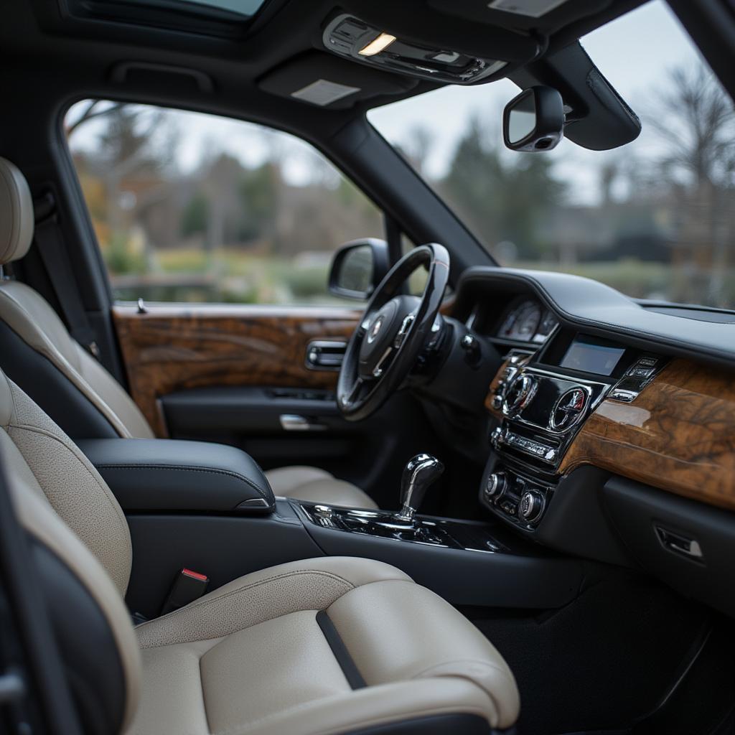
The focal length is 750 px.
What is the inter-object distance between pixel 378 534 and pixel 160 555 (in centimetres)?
47

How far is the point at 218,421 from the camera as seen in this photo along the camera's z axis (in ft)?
9.00

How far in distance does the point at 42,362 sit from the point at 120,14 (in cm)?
111

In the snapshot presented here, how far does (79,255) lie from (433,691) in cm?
208

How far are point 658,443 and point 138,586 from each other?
1063mm

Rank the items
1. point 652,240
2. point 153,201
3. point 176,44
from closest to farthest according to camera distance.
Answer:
point 176,44 → point 652,240 → point 153,201

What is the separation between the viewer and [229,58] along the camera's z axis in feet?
7.75

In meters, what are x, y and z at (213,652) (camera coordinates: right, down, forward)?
(-0.28, 0.52, 1.37)

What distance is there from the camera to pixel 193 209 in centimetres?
774

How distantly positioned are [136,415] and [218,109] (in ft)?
3.63

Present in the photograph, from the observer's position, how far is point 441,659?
1155 mm

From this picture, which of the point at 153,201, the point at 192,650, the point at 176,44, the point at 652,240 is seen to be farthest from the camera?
the point at 153,201

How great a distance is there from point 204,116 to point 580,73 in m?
1.44

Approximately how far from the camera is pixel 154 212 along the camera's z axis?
7250 mm

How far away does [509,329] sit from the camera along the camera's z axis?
7.77 ft

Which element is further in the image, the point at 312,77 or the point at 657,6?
the point at 312,77

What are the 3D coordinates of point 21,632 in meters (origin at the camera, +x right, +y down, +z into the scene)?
(-0.35, 0.27, 0.75)

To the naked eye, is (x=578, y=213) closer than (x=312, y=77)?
No

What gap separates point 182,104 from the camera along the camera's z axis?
102 inches

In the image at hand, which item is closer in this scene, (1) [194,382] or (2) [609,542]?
(2) [609,542]

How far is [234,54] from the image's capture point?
7.71 feet

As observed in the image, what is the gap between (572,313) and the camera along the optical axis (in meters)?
1.81

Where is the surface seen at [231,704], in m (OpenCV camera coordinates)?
(-0.21, 0.53, 1.18)
